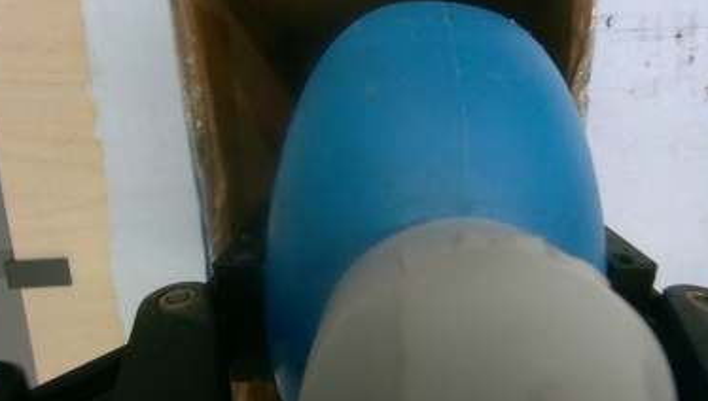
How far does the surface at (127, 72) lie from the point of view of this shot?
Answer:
It's roughly 26.8 cm from the lens.
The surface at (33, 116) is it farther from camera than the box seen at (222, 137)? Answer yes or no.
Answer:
yes
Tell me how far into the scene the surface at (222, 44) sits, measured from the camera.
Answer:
11.8 cm.
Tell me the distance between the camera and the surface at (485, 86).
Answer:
Roughly 8.1 cm from the viewpoint.
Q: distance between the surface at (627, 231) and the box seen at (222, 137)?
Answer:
Around 27.7 cm, point to point.
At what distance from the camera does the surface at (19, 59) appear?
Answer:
28.3 cm.
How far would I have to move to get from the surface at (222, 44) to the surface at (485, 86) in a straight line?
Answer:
Around 7.7 cm.
